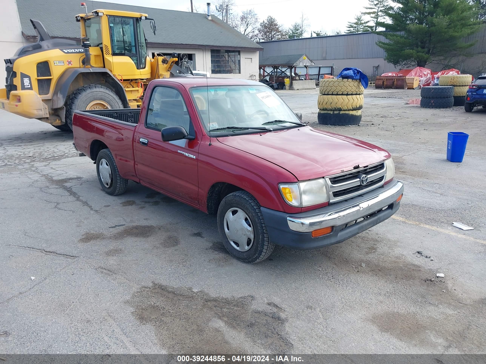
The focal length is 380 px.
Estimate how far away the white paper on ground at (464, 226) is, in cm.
471.9
